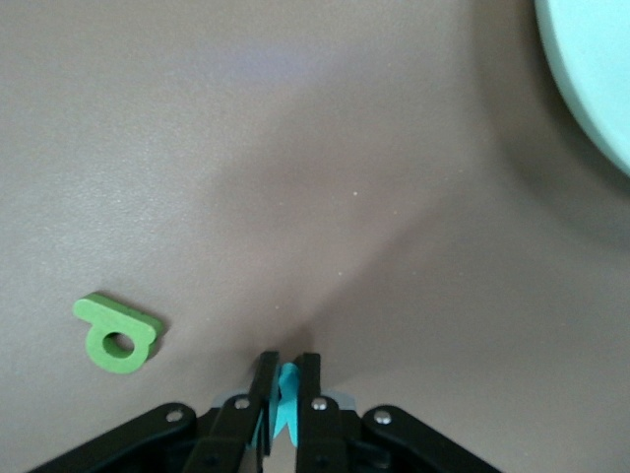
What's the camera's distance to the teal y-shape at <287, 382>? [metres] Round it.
The distance between the lens and the teal y-shape at <287, 382> is 0.15 metres.
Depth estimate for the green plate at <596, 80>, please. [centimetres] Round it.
Seen from the camera, the green plate at <596, 80> lies at a depth of 14 centimetres.
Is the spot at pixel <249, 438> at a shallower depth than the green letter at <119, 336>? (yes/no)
yes
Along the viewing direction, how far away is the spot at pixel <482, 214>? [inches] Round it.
Looking through the camera, the spot at pixel <482, 214> is about 6 inches away.
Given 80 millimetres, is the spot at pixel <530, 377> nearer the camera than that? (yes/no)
no
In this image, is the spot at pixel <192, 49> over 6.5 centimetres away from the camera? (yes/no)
yes
